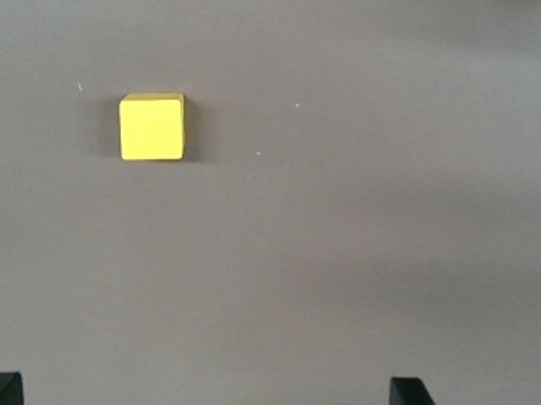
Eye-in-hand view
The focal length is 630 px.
* **pixel x=289, y=94 camera depth (mm):** 548
* **camera depth of pixel x=260, y=130 (mm):** 556
* **pixel x=372, y=333 depth (from camera) (mm):** 617
